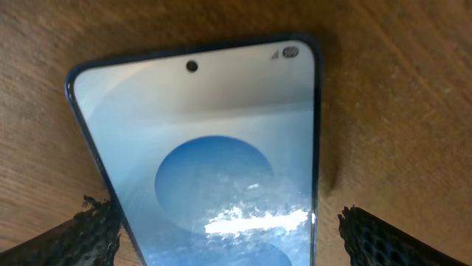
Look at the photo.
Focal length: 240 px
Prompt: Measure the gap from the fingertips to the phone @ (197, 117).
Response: 0.04 m.

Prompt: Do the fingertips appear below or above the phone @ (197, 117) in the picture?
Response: Below.

